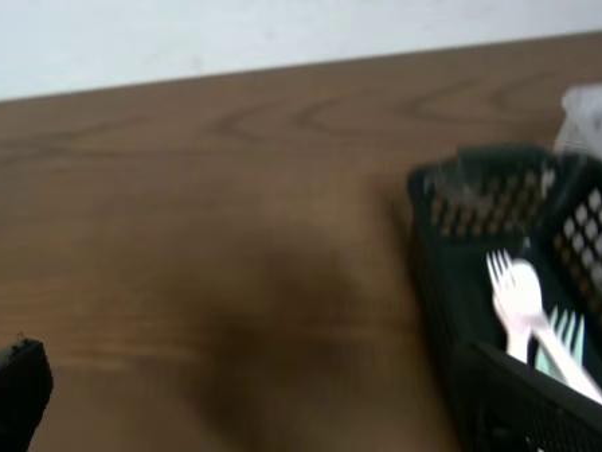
In the gripper's forward direction, the gap from the tips to the black basket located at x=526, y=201 measures 8.3 inches.
In the plane normal to the approach direction, the tool must move to align with the white handle located at x=573, y=373 by 8.0 inches to the right and 5.4 inches down.
I need to move sideways to line up with the black basket, and the move is 7.8 inches to the right.
The forward offset of the white handle located at x=573, y=373 from the gripper's fingertips along the tool axis is 4.9 inches.
